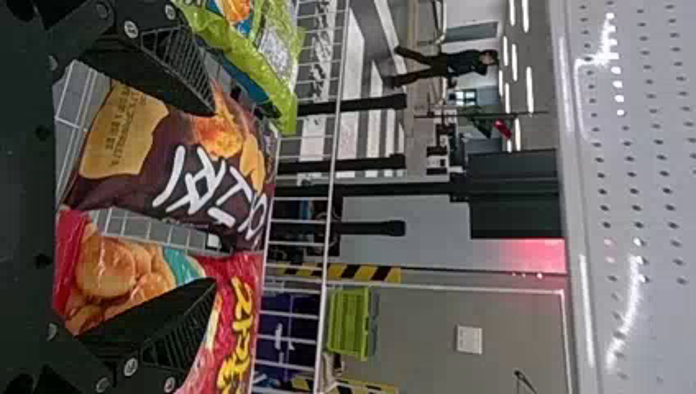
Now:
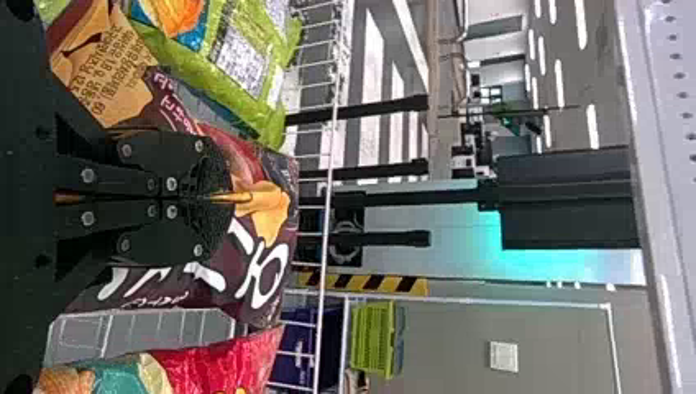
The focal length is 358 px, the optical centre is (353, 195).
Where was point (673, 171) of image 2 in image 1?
[587, 150]
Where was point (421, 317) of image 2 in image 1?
[394, 303]
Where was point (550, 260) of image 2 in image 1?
[514, 250]
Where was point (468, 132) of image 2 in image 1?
[443, 133]
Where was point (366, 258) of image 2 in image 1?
[344, 247]
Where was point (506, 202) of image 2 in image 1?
[475, 195]
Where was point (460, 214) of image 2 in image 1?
[432, 205]
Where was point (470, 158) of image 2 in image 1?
[444, 158]
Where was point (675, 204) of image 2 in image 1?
[587, 173]
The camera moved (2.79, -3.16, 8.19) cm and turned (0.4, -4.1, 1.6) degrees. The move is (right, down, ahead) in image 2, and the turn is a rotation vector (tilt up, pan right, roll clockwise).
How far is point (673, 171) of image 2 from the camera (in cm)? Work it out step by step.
Match in image 1: (587, 150)
Lens distortion: small
Corrected for the turn = (587, 150) rotated by (-0.4, 4.1, -1.6) degrees = (624, 143)
Shift in x = 624 - 673 = -49 px
Pixels from centre = 624 - 353 = 271 px
Depth = (focal length × move right - pixels from centre × move ahead) / shift = (358 × 2.79 - 271 × 8.19) / (-49) = (998.82 - 2219.49) / (-49) = -1220.67 / (-49) = 24.9 cm
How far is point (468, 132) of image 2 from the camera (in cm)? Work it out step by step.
Match in image 1: (443, 133)
Lens distortion: small
Corrected for the turn = (443, 133) rotated by (-0.4, 4.1, -1.6) degrees = (469, 131)
Shift in x = 469 - 468 = 1 px, too small to triangulate
Depth ≈ 818.0 cm
